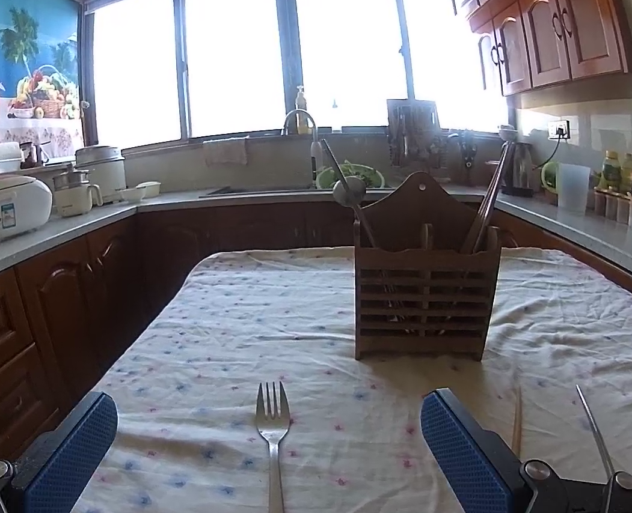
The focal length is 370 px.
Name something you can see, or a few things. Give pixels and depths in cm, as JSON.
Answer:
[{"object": "fork", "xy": [276, 486], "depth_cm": 21.2}, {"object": "table", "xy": [223, 300], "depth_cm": 53.7}]

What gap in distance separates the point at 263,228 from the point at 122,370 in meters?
1.13

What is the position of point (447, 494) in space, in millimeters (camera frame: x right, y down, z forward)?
(94, 155, 200)

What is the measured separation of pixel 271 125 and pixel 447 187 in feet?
3.50

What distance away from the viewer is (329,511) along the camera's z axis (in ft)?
0.64

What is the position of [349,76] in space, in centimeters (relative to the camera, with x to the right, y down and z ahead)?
(21.9, -103.3, 195.7)

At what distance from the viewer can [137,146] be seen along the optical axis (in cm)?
201.8

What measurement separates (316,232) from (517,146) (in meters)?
0.95

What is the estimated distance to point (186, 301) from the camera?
1.750ft

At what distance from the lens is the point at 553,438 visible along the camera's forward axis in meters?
0.23

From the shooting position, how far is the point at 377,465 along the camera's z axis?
0.23 m

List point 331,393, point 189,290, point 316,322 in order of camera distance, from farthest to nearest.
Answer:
point 189,290 > point 316,322 > point 331,393

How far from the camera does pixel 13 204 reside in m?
0.90

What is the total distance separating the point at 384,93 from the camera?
6.466ft

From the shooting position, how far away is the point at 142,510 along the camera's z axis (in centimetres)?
18.0

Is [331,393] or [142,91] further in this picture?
[142,91]

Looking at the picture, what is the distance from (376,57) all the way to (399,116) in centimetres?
54.9

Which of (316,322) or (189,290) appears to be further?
(189,290)
